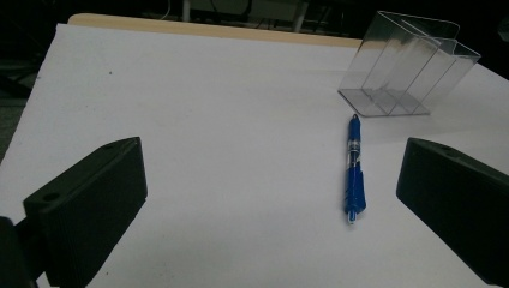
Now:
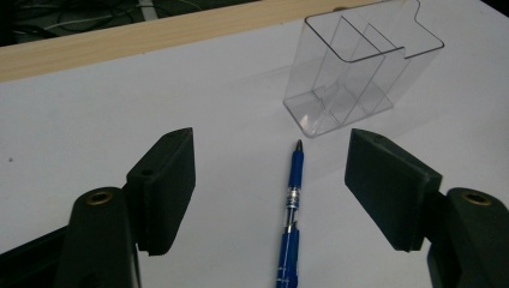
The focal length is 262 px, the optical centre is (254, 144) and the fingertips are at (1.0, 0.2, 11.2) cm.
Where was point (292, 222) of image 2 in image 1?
[356, 161]
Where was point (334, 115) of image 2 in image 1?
[381, 107]
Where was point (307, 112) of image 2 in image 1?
[359, 100]
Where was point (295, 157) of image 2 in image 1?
[353, 122]
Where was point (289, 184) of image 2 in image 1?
[349, 138]
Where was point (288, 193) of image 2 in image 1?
[349, 144]
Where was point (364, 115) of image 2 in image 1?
[406, 113]
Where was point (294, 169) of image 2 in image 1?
[353, 129]
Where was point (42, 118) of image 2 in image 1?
[138, 55]
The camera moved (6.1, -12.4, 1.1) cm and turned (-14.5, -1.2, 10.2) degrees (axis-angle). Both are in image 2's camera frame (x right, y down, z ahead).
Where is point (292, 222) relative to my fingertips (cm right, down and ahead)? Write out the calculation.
In image 1: (356, 161)
Lens distortion: small
Corrected for the turn = (356, 161) rotated by (14.5, 1.2, -10.2) degrees = (360, 75)
Disparity in y = 75 - 222 = -147 px
Pixels from centre = 75 - 144 = -69 px
Depth = (focal length * move down - pixels from centre * move ahead) / disparity = (262 * (-12.4) - (-69) * 1.1) / (-147) = (-3248.8 - (-75.9)) / (-147) = -3172.9 / (-147) = 21.6 cm
Right of the camera = (x - centre x) * depth / focal length = (292 - 254) * 21.6 / 262 = 3.1 cm
Down from the camera = (y - centre y) * depth / focal length = (222 - 144) * 21.6 / 262 = 6.4 cm
From the fingertips = (right, down, depth) - fingertips = (3.1, 6.4, 21.6) - (1.0, 0.2, 11.2) = (2.1, 6.2, 10.4) cm
Would the fingertips close on that exact spot? no
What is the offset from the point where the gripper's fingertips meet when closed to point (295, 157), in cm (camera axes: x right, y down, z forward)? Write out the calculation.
In image 1: (353, 122)
Lens distortion: small
Corrected for the turn = (353, 122) rotated by (14.5, 1.2, -10.2) degrees = (354, 33)
Disparity in y = 33 - 157 = -124 px
Pixels from centre = 33 - 144 = -111 px
Depth = (focal length * move down - pixels from centre * move ahead) / disparity = (262 * (-12.4) - (-111) * 1.1) / (-124) = (-3248.8 - (-122.1)) / (-124) = -3126.7 / (-124) = 25.2 cm
Right of the camera = (x - centre x) * depth / focal length = (295 - 254) * 25.2 / 262 = 3.9 cm
Down from the camera = (y - centre y) * depth / focal length = (157 - 144) * 25.2 / 262 = 1.3 cm
From the fingertips = (right, down, depth) - fingertips = (3.9, 1.3, 25.2) - (1.0, 0.2, 11.2) = (2.9, 1.1, 14.0) cm
Would the fingertips close on that exact spot? no
